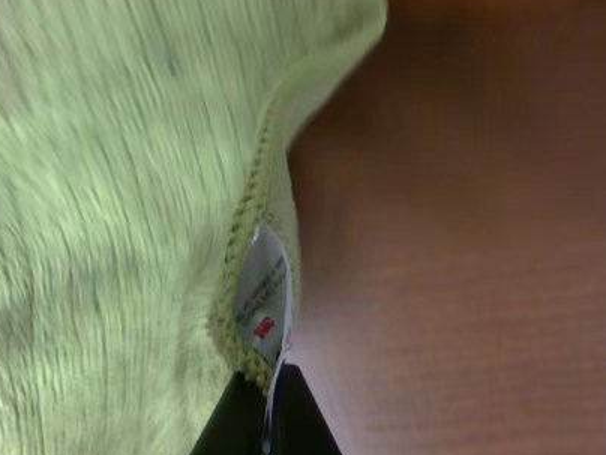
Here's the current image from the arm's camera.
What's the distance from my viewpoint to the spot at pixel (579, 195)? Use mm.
170

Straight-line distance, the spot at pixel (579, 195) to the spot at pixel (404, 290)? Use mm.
66

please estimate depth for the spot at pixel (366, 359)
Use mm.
176

